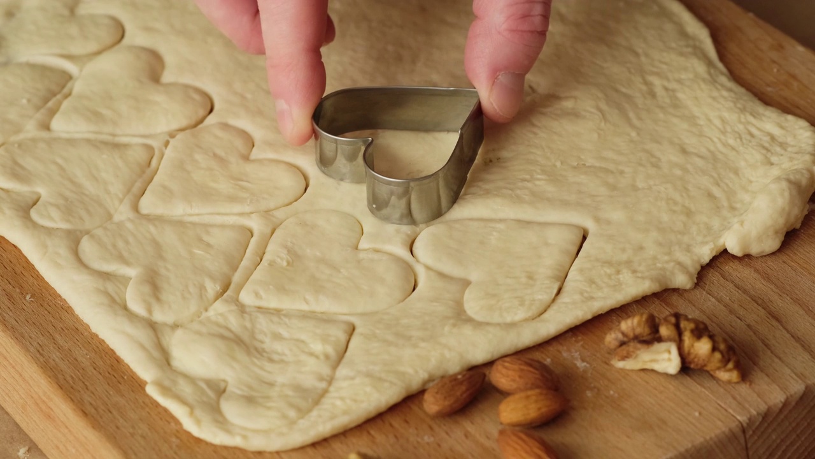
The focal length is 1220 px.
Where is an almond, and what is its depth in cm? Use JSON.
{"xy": [531, 407], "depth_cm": 31.6}
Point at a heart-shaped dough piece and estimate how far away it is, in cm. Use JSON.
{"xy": [262, 362], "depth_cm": 32.7}
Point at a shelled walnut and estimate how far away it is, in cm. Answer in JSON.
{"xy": [672, 347], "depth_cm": 32.7}
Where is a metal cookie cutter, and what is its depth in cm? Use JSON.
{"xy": [398, 118], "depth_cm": 38.9}
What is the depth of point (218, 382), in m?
0.32
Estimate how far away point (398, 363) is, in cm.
32.6
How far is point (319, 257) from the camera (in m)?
0.35
